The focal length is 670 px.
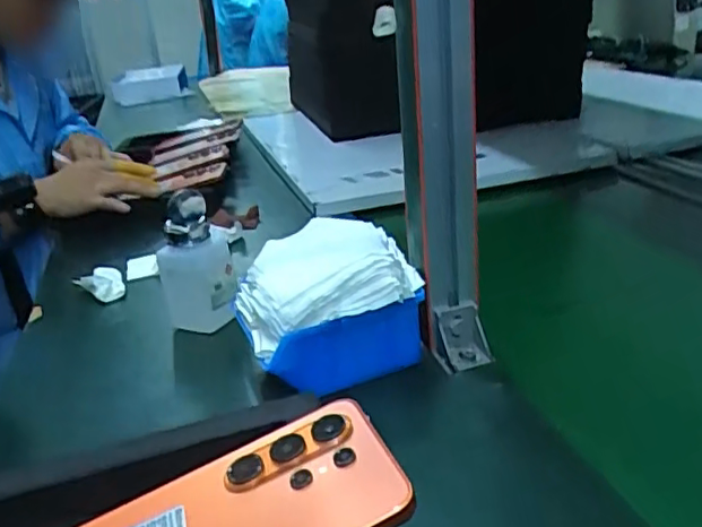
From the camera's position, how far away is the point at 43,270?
3.280 ft

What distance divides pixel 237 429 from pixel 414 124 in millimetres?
253

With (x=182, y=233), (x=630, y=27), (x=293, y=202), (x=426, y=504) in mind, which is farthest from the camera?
(x=630, y=27)

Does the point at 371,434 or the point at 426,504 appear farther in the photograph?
the point at 426,504

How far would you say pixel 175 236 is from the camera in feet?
1.990

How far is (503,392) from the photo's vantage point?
1.568 feet

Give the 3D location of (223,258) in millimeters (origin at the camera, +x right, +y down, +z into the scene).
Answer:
(-116, -5, 609)

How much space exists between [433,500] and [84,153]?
0.936m

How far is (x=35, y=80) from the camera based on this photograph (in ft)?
4.133

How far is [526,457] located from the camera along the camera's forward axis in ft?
1.370

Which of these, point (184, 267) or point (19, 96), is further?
point (19, 96)

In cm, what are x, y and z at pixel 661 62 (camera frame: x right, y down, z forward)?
(85.3, -55.1, 182.0)

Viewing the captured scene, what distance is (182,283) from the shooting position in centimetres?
62.4

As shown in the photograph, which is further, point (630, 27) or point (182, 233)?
point (630, 27)

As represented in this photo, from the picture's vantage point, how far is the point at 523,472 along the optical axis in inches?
16.10

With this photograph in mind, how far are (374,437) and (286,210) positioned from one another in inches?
30.47

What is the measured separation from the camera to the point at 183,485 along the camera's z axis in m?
0.293

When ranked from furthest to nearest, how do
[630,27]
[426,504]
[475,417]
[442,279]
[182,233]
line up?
[630,27], [182,233], [442,279], [475,417], [426,504]

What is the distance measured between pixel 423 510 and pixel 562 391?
2.378ft

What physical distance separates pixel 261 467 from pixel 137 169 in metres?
0.824

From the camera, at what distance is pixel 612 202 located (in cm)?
105.6

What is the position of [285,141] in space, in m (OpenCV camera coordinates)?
(-0.121, -0.224, 1.238)

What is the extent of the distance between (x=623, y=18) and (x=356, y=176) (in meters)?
1.526
